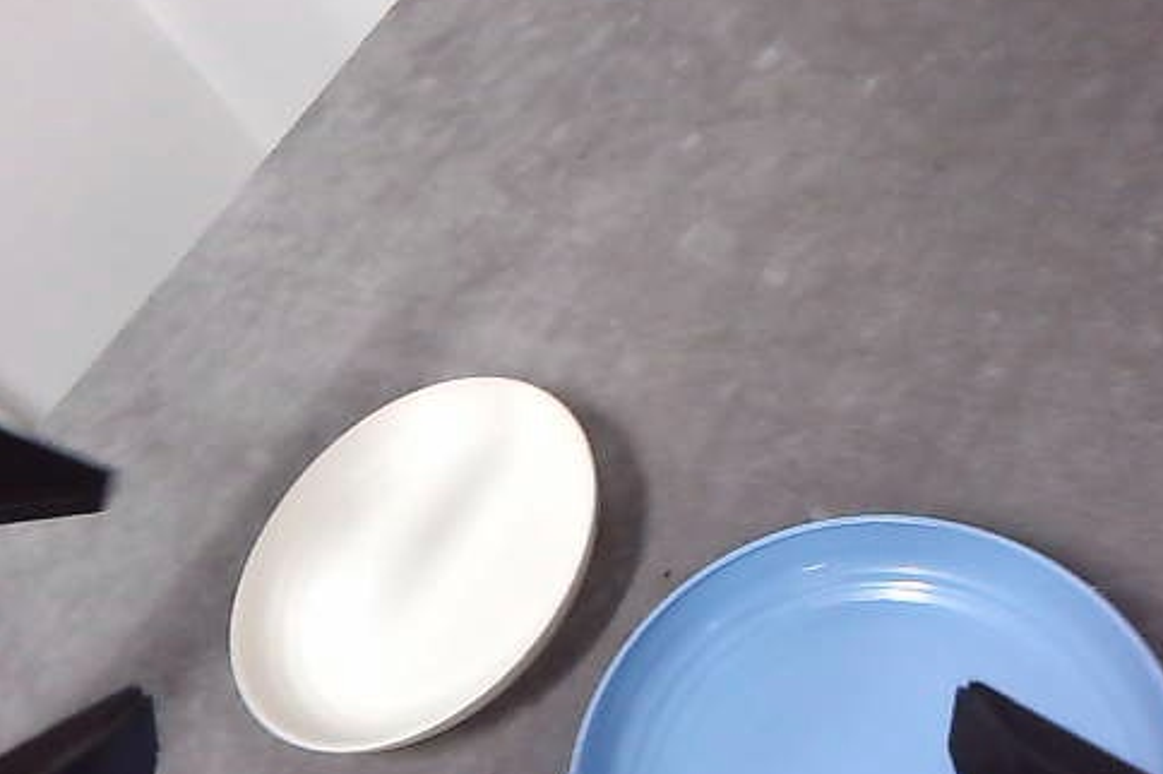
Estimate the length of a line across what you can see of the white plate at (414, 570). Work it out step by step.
Real span ≈ 19.3 cm
Edges: (270, 727), (561, 407)
Apparent span = √((561 - 270)² + (727 - 407)²) = 433 px
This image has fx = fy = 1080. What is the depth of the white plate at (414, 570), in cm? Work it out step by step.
Distance = focal length · real span / apparent span = 1080 · 19.3 / 433 = 48.1 cm
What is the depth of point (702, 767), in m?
0.389
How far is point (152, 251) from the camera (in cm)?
137.5
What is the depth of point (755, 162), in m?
0.583
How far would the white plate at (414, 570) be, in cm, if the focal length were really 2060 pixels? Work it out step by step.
Distance = focal length · real span / apparent span = 2060 · 19.3 / 433 = 91.8 cm
